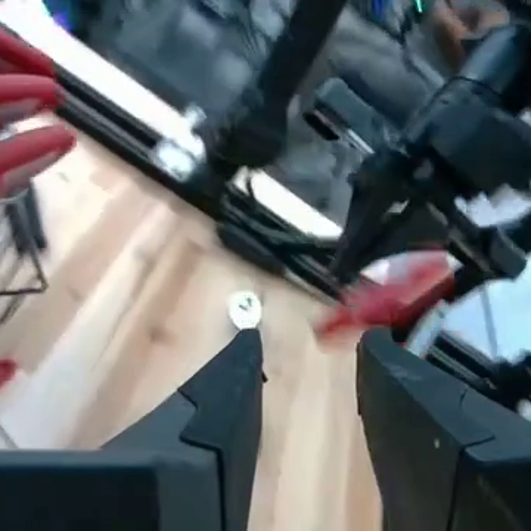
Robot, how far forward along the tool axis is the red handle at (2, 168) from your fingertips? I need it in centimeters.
9.8 centimeters
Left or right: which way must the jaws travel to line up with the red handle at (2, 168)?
left
